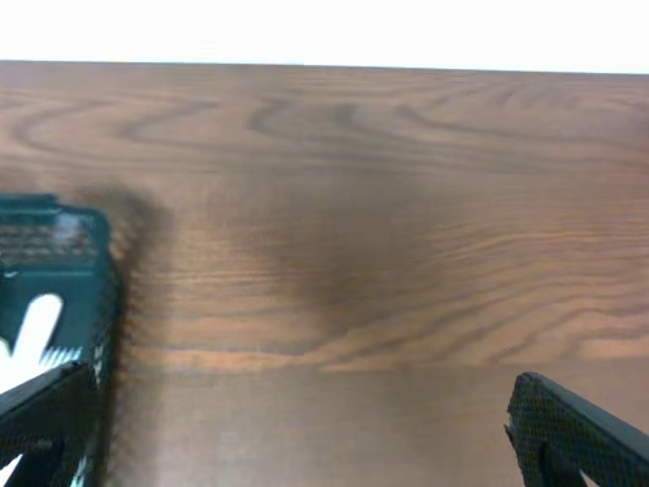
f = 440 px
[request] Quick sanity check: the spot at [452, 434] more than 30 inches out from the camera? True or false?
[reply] False
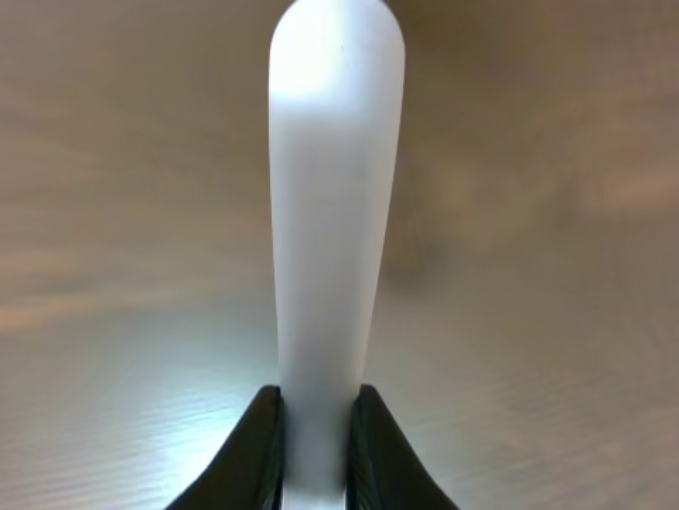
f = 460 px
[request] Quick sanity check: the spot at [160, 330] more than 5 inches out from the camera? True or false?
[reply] True
